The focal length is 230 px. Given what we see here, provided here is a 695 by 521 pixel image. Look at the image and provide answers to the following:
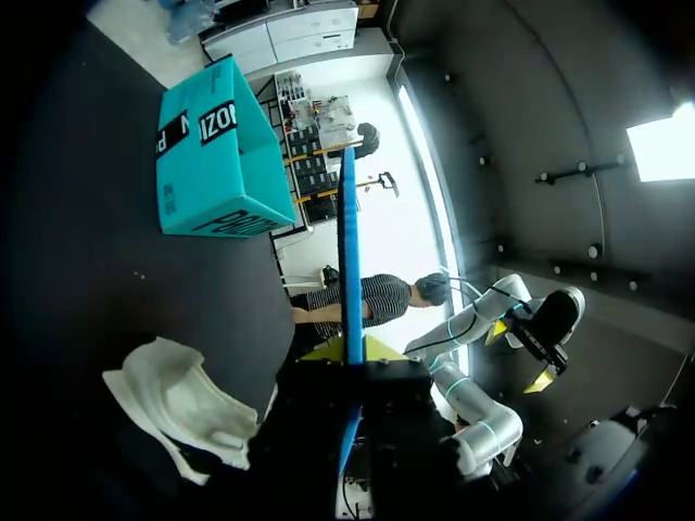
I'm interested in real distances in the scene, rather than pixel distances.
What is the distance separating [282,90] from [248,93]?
3377mm

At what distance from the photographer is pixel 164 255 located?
25.5 centimetres

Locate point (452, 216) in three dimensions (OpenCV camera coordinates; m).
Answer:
(1.428, -0.559, 3.036)

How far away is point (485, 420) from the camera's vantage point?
37.5 cm

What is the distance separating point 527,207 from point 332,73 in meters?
3.56

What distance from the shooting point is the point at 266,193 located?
0.64 metres

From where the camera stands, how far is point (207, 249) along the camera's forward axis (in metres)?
0.40

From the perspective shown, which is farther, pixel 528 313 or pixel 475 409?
pixel 475 409

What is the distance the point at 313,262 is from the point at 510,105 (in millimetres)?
3527

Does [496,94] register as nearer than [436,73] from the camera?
Yes

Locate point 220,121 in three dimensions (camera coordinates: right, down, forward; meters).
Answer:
(-0.187, -0.192, 0.245)

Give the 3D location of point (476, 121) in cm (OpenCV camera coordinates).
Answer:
(185.4, -202.0, 263.4)

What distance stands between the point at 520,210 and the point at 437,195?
1261mm

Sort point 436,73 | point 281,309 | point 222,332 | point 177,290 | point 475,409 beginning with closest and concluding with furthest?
point 177,290, point 222,332, point 475,409, point 281,309, point 436,73

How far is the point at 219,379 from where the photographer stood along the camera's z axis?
300mm

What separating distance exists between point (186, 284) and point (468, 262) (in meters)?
3.60

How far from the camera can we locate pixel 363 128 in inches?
95.11

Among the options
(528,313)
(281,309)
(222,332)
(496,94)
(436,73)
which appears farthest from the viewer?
(436,73)

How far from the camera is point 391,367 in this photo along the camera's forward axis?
3.02 inches

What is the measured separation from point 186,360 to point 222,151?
0.845 ft

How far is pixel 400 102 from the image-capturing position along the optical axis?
320.8 centimetres

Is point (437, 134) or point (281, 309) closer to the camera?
point (281, 309)

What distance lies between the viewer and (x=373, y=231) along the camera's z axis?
10.709ft
